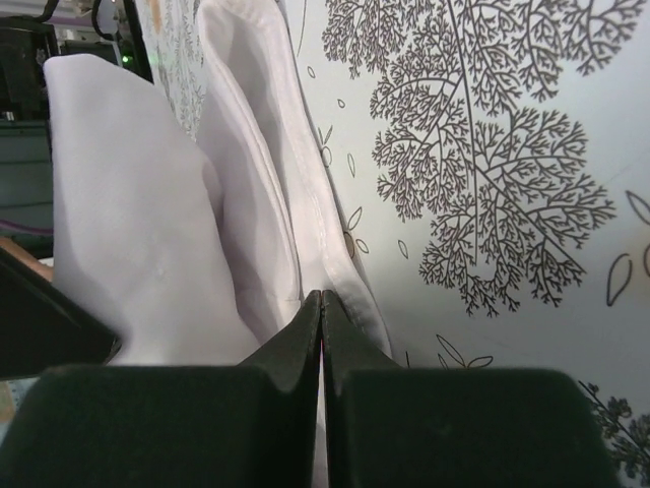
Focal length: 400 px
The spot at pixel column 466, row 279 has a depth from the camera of 9.5 cm.
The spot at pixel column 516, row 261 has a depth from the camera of 8.3 cm.
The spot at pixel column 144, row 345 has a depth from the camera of 13.8 cm.
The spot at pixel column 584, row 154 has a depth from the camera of 6.8 cm.
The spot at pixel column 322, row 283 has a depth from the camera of 14.5 cm.
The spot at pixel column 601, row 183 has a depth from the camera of 6.7 cm.
